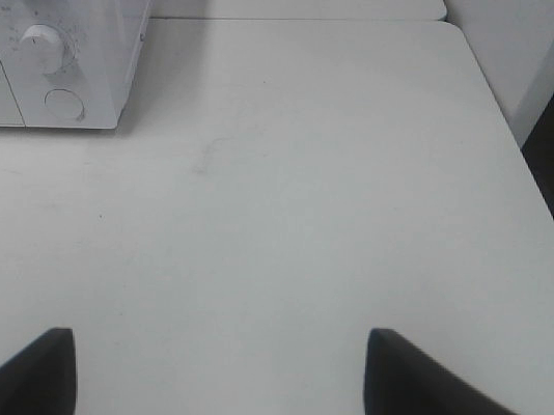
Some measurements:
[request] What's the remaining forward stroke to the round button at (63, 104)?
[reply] About 40.6 cm.
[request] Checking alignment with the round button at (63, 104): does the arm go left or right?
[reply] Left.
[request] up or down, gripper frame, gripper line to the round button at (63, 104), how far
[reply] Up by 0.7 cm.
